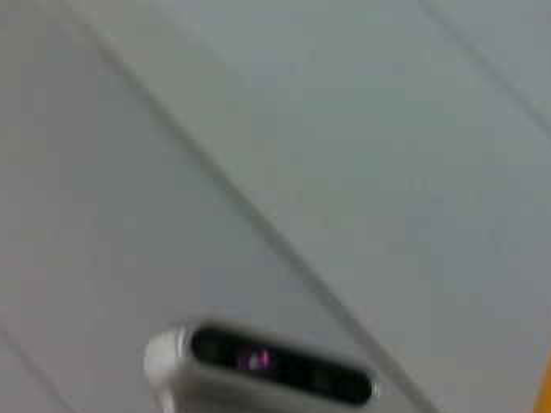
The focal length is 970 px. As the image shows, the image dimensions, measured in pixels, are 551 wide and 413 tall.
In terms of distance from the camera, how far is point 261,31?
837 mm

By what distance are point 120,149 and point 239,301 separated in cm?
26.3

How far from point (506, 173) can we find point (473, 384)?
43.2 cm

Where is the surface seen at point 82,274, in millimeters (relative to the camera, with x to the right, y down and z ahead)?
(-254, 89, 1332)

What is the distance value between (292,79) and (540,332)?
308mm

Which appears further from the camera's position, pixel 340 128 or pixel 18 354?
pixel 18 354

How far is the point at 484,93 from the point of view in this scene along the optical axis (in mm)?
628

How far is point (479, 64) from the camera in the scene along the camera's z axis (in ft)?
1.998

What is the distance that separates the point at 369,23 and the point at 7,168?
0.793m

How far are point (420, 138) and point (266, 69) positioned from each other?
20.4 cm

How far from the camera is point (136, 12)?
1055 mm

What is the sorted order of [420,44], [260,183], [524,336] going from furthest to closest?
[260,183], [524,336], [420,44]

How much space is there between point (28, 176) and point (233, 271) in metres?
0.302

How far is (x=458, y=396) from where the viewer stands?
111.3 centimetres

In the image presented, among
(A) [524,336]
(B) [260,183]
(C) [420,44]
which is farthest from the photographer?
(B) [260,183]

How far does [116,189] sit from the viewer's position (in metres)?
1.342

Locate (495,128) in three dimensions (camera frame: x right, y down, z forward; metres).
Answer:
(0.149, -0.052, 0.647)

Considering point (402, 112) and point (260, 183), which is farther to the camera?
point (260, 183)

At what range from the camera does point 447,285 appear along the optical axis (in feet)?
2.987

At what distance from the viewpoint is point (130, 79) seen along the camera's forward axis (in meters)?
1.323

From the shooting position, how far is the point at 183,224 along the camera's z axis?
1.337m

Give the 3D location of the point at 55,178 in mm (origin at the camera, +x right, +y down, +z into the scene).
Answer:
(-295, -39, 1344)
